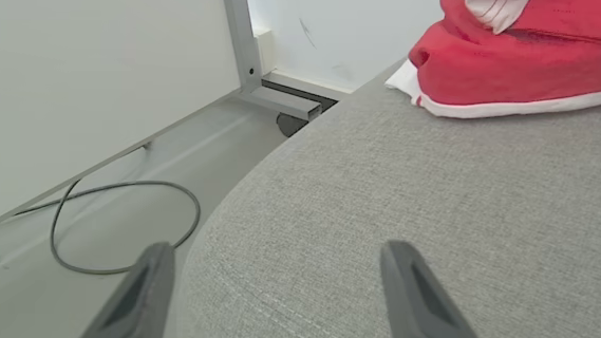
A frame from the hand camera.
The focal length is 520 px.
Query: Estimate the distance from the camera to the spot at pixel column 545, row 72. No need to be exact.
Result: Maybe 12 inches.
Query: So how far away from us is the spot at pixel column 491, row 235 in this picture? No need to be exact.
Result: I'd estimate 10 inches.
Query: The spot at pixel column 206, row 26 or the spot at pixel column 286, row 335, farther from camera?
Result: Looks like the spot at pixel column 206, row 26.
Query: Can you tell how far the spot at pixel column 503, row 262 is from the camera? No need to be exact.
Result: It's 10 inches away.
Query: Are the camera and the spot at pixel column 509, row 287 separated by more than 5 inches? (Y/N)
Result: Y.
Query: What's the depth of the spot at pixel column 119, row 210 in this frame? No need to be exact.
Result: The depth is 37 inches.
